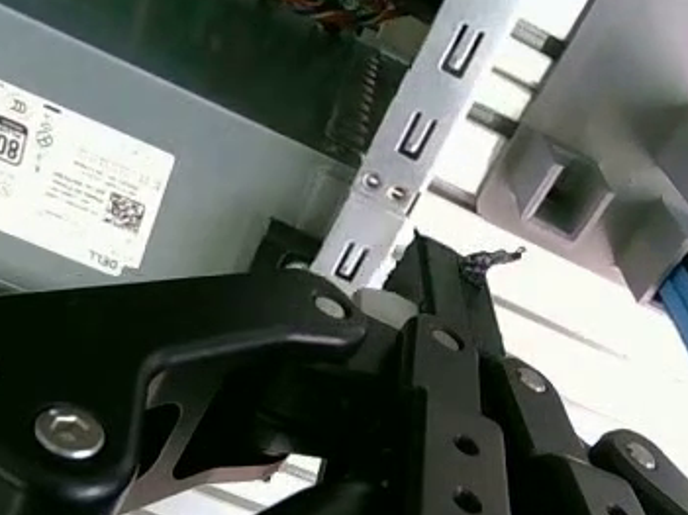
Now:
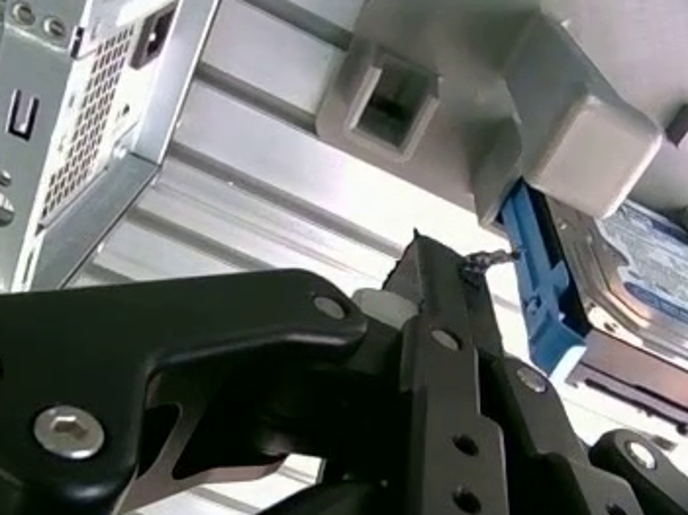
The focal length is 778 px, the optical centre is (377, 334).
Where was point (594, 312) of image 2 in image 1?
out of view
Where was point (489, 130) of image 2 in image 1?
[638, 210]
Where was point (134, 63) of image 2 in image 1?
hidden
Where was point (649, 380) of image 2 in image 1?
out of view
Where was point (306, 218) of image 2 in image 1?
hidden
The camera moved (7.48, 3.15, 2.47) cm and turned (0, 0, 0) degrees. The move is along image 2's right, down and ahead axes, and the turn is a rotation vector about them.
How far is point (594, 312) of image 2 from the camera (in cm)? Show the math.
Same point in image 1: out of view, so can't triangulate
Depth ~ 22.7 cm
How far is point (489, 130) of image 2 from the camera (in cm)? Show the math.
Same point in image 1: (638, 210)
Lens distortion: small
Without the rotation = (638, 210) rotated by (0, 0, 0) degrees = (638, 210)
Disparity in x = 638 - 489 = 149 px
Pixels from centre = 638 - 377 = 261 px
Depth = (focal length * move right - pixels from centre * move ahead) / disparity = (778 * 7.48 - 261 * 2.47) / 149 = (5819.44 - 644.67) / 149 = 5174.77 / 149 = 34.7 cm
